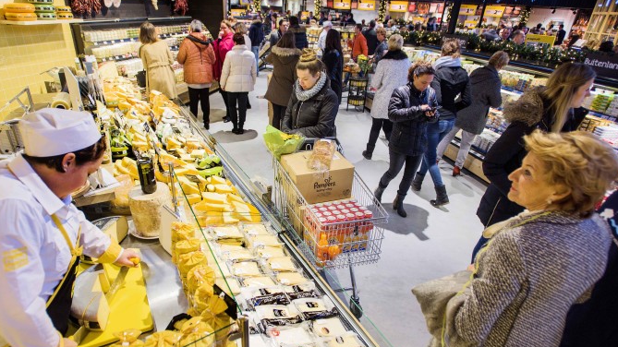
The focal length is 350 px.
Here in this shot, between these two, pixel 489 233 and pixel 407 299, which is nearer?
pixel 489 233

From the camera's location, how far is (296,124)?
3443mm

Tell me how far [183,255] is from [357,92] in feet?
23.9

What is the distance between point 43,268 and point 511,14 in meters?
22.7

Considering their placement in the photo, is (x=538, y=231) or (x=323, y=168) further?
(x=323, y=168)

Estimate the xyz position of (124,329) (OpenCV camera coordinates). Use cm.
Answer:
(-77, 65, 146)

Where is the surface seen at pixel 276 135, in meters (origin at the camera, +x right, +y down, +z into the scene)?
(-0.24, -0.28, 2.59)

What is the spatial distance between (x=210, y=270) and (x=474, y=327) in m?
1.07

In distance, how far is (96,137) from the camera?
1.25m

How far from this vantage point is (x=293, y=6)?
23.4 meters

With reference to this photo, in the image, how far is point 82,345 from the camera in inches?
55.8

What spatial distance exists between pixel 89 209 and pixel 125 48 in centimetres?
538

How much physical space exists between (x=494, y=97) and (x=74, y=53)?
21.6 ft

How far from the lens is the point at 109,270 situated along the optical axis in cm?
175

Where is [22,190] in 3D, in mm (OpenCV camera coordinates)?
(-896, 53, 1074)

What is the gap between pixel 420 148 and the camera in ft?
12.8

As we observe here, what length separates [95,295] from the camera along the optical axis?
155 centimetres

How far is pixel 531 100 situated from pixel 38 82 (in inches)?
251

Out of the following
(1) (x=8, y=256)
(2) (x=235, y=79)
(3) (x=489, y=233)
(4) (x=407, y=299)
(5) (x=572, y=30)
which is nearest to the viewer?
(1) (x=8, y=256)

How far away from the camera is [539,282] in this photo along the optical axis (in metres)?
1.22

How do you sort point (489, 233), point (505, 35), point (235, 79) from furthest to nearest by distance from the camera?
1. point (505, 35)
2. point (235, 79)
3. point (489, 233)

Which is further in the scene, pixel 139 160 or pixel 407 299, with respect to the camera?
pixel 407 299

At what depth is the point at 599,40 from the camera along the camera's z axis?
11.1 meters
